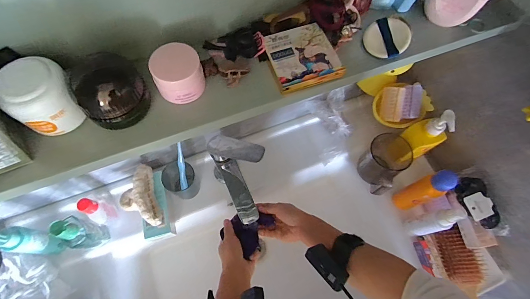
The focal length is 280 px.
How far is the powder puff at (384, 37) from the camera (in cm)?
34.4
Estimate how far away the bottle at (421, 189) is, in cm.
55.1
